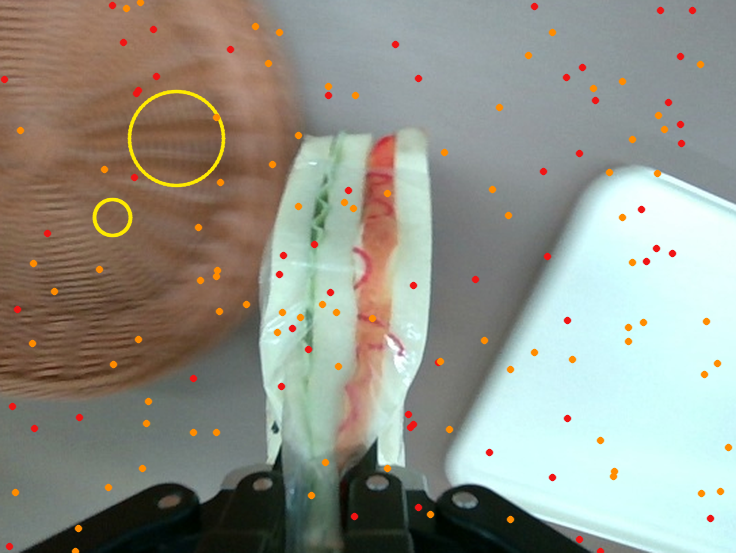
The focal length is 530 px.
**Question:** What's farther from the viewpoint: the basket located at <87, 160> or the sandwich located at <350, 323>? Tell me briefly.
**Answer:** the basket

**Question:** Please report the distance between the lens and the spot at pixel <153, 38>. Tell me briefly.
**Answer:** I'd say 283 mm.

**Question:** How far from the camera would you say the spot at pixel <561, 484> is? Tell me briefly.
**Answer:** Somewhere near 400 mm.

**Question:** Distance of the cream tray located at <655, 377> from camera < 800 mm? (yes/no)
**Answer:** Yes.

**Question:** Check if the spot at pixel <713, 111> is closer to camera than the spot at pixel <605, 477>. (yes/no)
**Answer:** Yes.

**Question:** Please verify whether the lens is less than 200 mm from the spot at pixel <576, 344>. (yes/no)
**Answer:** No.

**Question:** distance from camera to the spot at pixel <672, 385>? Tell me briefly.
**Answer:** Maybe 371 mm.

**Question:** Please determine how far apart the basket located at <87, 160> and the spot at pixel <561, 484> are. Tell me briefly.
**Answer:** roughly 396 mm

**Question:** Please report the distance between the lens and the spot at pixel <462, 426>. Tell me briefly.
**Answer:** It's 383 mm away.

